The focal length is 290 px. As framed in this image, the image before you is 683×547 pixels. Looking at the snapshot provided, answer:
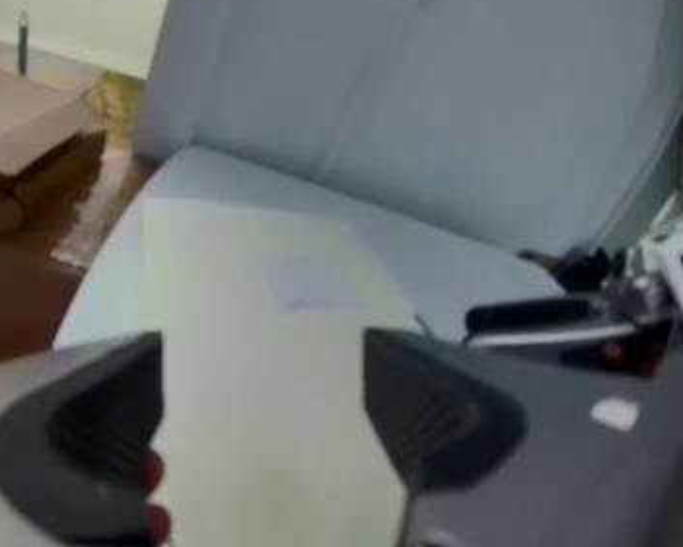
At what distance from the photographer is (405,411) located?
0.083 meters

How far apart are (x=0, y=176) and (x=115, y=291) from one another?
0.160 m

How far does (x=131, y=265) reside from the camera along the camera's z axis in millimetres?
223

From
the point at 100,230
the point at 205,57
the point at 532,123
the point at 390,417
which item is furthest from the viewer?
the point at 532,123

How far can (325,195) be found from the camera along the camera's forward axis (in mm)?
523

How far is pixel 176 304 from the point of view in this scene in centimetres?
17.0

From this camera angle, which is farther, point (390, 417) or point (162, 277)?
point (162, 277)

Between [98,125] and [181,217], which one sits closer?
[181,217]

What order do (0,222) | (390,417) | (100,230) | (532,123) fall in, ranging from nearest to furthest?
(390,417)
(0,222)
(100,230)
(532,123)

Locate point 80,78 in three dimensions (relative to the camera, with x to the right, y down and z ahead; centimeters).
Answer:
(-65.3, -46.7, 43.6)

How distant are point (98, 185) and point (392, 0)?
546mm

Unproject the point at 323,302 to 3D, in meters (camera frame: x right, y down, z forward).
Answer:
(-0.014, 0.024, 0.246)

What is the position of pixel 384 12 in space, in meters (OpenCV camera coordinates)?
(0.097, -0.411, 0.365)

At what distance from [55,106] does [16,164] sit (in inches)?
4.66

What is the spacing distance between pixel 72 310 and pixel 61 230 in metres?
0.145

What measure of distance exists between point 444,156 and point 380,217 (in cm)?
22.8

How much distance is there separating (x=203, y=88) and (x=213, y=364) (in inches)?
15.67

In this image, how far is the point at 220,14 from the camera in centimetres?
27.1

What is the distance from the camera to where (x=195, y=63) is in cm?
30.9

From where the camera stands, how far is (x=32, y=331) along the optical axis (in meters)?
0.234

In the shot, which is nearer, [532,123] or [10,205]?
[10,205]

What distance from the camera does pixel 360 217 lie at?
0.535 meters

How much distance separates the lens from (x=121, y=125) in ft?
1.387
